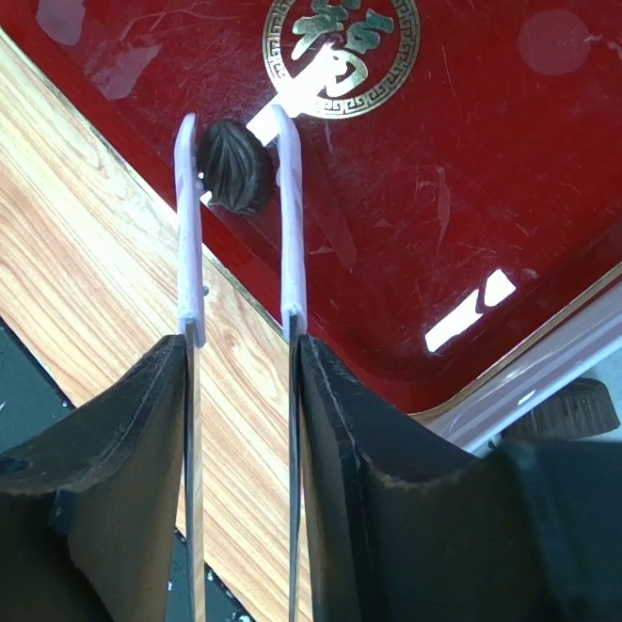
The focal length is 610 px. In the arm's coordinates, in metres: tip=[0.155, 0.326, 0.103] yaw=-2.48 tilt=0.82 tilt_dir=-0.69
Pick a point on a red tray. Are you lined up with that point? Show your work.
Red tray: pixel (563, 101)
Going straight down, the gripper lands at: (292, 306)
Gap right in the image ≈ 0.092 m
Gap up in the image ≈ 0.071 m
Image right, in the arm's axes = (cos(yaw), sin(yaw)) = (cos(-2.48), sin(-2.48)) = (-0.789, -0.614)
Image up, in the arm's axes = (-sin(yaw), cos(yaw)) = (0.614, -0.789)
Move = gap right * image right + gap up * image up = 0.092 * (-0.789, -0.614) + 0.071 * (0.614, -0.789) = (-0.029, -0.113) m
Goal = tip + move = (0.155, 0.326) + (-0.029, -0.113) = (0.126, 0.213) m
Distance to move = sqrt((-0.029)^2 + (-0.113)^2) = 0.117 m
Lined up (within 0.02 m)? 0.117 >= 0.02, so no
